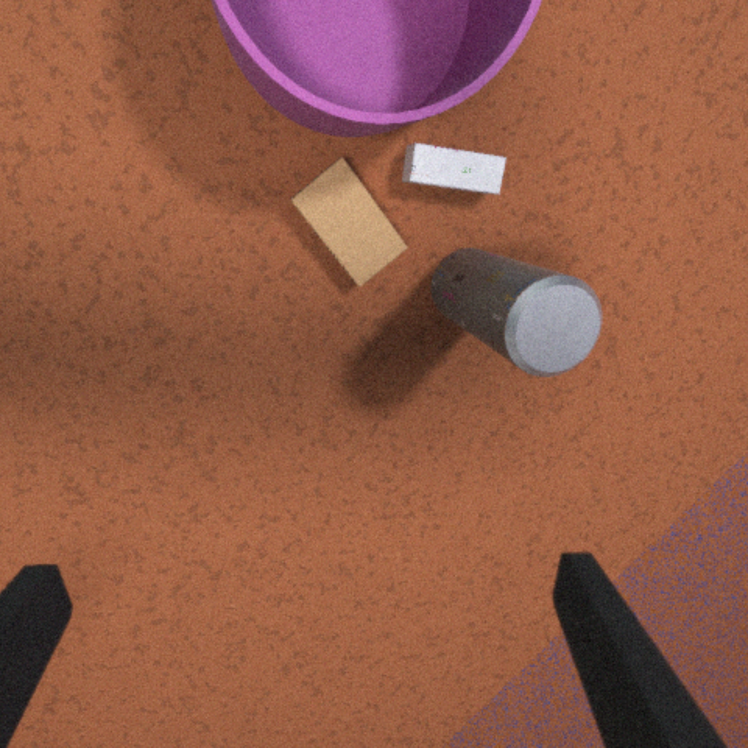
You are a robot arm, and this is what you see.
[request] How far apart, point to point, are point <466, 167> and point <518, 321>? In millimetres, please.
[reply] Roughly 134 millimeters
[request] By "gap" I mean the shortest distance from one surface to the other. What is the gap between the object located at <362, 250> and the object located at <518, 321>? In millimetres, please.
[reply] Roughly 29 millimeters
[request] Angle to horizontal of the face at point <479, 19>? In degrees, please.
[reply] Roughly 88°
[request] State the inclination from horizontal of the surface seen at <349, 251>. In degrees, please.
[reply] Roughly 0°
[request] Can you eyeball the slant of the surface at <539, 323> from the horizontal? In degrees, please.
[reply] Roughly 0°
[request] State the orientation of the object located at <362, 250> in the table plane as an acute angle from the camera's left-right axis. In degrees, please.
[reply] Roughly 53°
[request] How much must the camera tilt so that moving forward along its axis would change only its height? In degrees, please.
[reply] Roughly 22°
